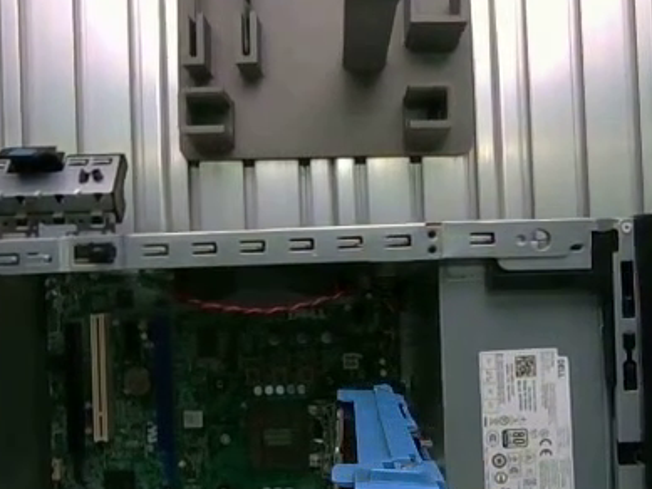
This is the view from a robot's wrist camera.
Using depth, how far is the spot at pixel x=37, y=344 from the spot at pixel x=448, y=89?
The spot at pixel x=37, y=344 and the spot at pixel x=448, y=89 are 318 mm apart.

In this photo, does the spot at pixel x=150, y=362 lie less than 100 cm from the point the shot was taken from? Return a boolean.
True

